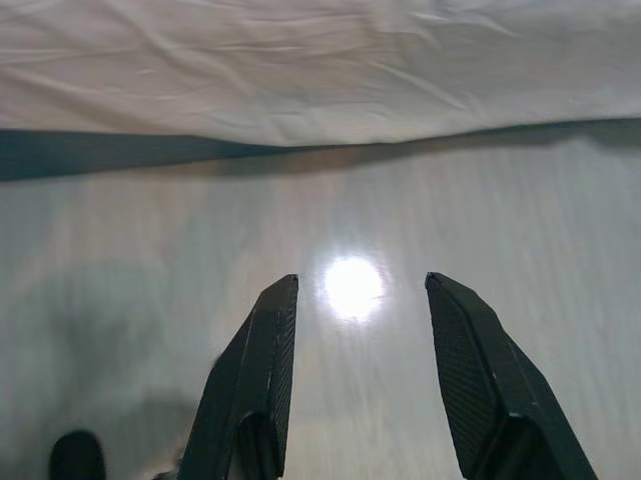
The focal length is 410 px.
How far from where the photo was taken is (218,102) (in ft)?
1.500

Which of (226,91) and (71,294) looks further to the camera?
(71,294)

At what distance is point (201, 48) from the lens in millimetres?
390

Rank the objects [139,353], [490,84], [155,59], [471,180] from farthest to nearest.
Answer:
1. [471,180]
2. [139,353]
3. [490,84]
4. [155,59]

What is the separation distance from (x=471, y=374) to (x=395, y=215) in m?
0.647

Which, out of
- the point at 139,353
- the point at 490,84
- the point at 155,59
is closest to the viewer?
the point at 155,59

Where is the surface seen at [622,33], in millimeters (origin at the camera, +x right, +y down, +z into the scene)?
(357, -242, 484)

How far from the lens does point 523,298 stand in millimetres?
736

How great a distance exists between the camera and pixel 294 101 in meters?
0.479

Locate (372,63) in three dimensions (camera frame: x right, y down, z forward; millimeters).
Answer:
(57, -193, 452)

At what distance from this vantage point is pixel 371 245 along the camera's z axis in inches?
27.62

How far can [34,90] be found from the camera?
400 mm

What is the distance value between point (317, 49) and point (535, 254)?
57.3 centimetres

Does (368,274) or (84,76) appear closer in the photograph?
(84,76)

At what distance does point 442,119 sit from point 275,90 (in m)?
0.257

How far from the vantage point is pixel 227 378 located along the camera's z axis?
0.242 feet

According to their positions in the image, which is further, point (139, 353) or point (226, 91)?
point (139, 353)

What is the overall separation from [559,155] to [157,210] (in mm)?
769

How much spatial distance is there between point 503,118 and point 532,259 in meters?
0.283

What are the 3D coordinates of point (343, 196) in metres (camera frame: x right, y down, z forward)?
(0.038, -0.070, 0.707)

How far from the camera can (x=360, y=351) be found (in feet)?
2.209

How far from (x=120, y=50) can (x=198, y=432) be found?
40.7 centimetres

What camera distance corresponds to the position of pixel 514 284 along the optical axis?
0.738 m
